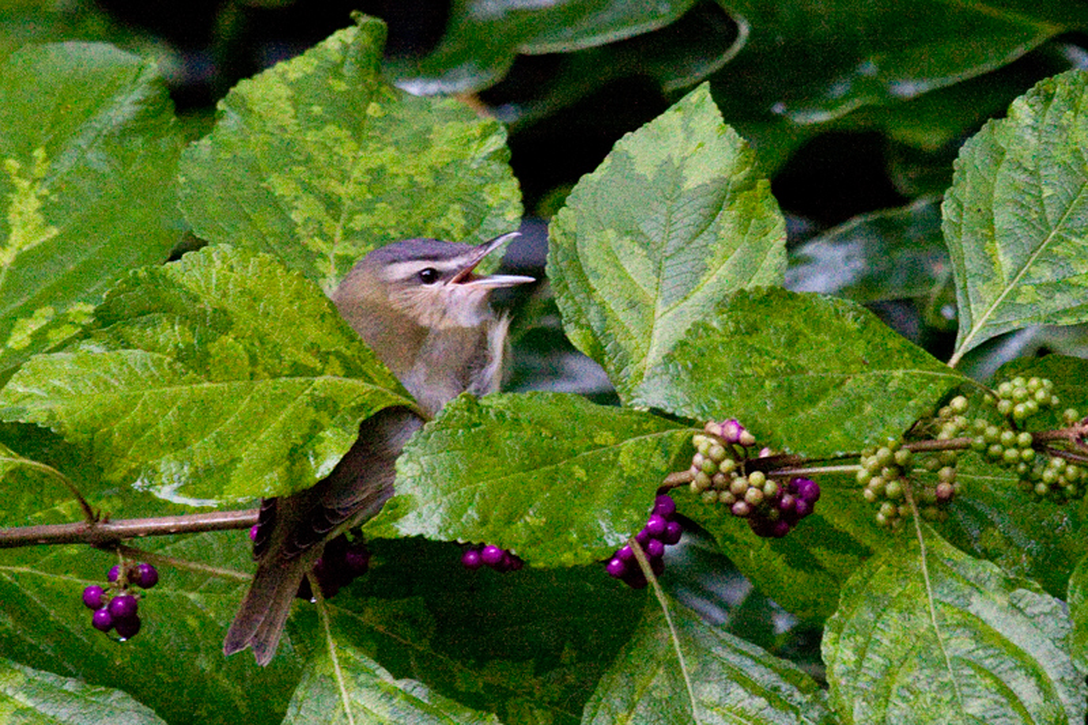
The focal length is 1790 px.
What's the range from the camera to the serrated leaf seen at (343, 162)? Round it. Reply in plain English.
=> Looks like 47 cm.
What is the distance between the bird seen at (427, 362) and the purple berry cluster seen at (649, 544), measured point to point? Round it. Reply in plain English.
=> 15 cm or so.
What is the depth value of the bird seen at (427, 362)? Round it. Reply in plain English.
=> Its depth is about 56 cm.
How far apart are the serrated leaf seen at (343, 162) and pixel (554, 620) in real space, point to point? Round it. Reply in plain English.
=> I'd say 13 cm.
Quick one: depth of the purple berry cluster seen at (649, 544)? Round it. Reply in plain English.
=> Approximately 43 cm.
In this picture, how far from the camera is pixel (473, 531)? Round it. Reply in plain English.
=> The camera is 36 cm from pixel (473, 531).
